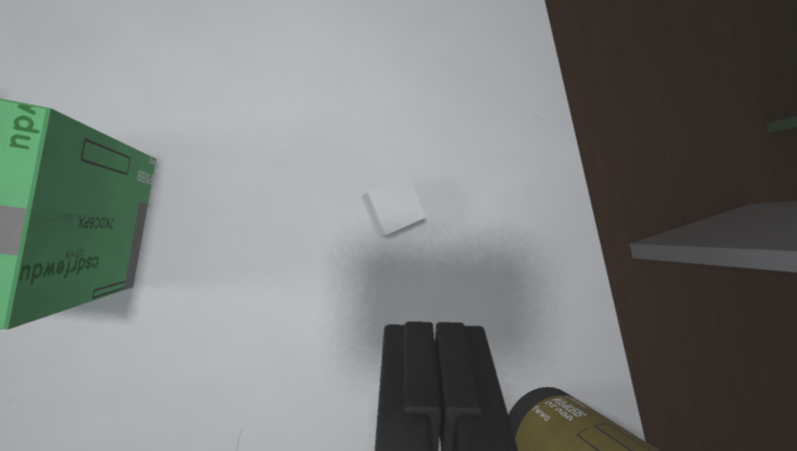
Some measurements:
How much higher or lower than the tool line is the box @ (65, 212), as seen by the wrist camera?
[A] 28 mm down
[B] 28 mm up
B
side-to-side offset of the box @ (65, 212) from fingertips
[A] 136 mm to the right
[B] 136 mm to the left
B
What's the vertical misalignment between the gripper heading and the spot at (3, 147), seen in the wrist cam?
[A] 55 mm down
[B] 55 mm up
B
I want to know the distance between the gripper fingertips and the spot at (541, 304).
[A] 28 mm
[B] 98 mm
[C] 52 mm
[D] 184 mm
D
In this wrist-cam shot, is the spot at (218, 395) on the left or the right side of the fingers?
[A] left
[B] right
A
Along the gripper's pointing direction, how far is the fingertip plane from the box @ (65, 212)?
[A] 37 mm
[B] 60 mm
A
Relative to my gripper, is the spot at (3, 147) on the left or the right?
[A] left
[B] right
A
